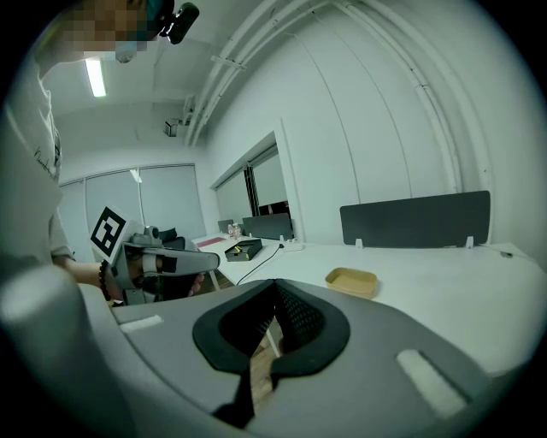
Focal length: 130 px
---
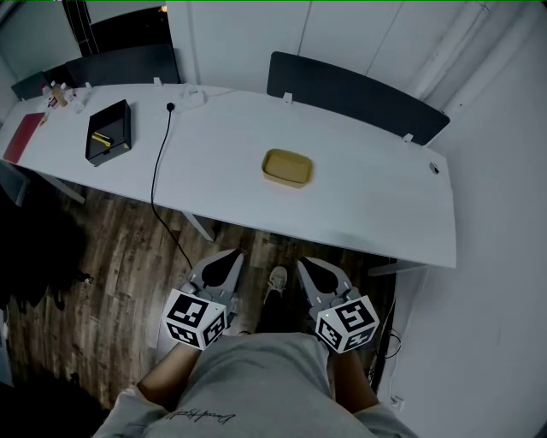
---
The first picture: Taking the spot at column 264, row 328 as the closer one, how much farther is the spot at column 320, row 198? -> 81.8 cm
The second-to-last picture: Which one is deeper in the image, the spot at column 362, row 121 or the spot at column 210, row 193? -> the spot at column 210, row 193
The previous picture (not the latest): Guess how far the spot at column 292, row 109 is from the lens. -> 90.5 cm
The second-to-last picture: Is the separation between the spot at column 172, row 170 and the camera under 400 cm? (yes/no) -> yes
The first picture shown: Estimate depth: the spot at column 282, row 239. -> 112.6 cm
